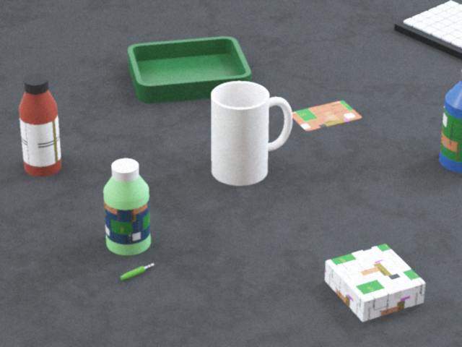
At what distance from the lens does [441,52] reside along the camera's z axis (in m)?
2.00

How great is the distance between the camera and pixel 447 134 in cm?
169.6

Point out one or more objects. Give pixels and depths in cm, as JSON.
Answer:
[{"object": "mug", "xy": [243, 131], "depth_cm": 164.0}, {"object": "plug", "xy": [136, 272], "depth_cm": 151.5}]

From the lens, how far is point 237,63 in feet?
6.36

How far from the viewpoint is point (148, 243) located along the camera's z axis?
1.56 m

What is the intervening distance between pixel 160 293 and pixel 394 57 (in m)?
0.66

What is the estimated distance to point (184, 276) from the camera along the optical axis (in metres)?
1.52

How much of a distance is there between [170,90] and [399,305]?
0.54 m

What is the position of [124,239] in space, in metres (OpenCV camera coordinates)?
(-0.122, 0.076, 1.540)

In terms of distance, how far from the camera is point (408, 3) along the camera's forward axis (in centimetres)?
214.4

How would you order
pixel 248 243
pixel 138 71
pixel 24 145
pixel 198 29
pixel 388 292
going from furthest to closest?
pixel 198 29 > pixel 138 71 > pixel 24 145 > pixel 248 243 > pixel 388 292

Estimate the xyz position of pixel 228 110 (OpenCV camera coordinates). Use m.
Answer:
(-0.003, -0.076, 1.627)

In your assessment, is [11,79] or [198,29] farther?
[198,29]

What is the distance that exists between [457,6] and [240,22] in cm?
34.1

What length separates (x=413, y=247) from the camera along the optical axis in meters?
1.57

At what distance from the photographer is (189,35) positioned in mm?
2044

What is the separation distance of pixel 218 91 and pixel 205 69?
0.28m

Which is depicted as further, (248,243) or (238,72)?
(238,72)
